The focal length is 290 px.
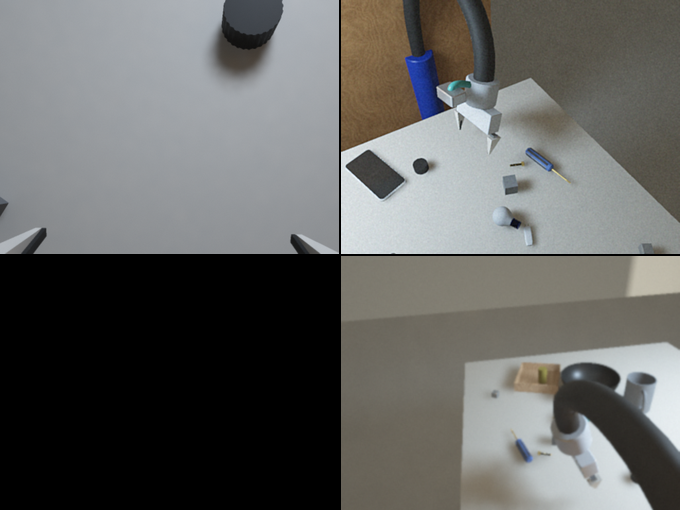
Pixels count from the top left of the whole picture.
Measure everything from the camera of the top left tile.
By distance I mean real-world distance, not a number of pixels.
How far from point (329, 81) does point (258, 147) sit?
0.06 metres

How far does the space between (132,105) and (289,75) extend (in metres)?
0.10

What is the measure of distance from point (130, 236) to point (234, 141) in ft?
0.28

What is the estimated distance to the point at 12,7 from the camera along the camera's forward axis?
20.6cm

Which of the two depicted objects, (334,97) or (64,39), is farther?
(64,39)

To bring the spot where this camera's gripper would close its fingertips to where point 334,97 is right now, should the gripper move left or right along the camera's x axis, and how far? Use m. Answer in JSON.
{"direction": "right", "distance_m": 0.097}

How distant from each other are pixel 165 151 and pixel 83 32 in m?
0.10

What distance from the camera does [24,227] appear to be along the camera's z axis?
0.593 ft

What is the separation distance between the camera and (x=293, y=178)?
0.543 feet

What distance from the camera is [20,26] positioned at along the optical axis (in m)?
0.20

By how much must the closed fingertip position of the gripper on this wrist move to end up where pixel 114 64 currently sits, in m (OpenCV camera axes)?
(-0.036, -0.089, 0.062)

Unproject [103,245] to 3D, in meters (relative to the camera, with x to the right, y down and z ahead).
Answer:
(-0.040, 0.071, 0.173)

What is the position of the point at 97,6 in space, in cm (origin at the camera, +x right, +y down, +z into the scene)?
(-5.0, -8.2, 19.8)

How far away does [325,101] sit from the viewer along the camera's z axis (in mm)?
170

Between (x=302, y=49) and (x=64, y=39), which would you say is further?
(x=64, y=39)

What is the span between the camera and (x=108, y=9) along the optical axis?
0.20 meters

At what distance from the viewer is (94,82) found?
0.19 metres

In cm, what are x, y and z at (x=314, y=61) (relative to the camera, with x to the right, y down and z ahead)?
(8.8, -4.0, 17.4)

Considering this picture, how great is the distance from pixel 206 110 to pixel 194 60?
0.110ft

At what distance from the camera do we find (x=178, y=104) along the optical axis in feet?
0.59

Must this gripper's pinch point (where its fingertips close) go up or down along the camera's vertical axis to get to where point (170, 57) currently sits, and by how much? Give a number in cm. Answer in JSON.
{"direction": "up", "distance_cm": 9.2}

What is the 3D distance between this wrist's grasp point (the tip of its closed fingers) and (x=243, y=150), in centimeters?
7.1

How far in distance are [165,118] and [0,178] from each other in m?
0.11

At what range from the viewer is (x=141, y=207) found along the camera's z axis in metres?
0.17
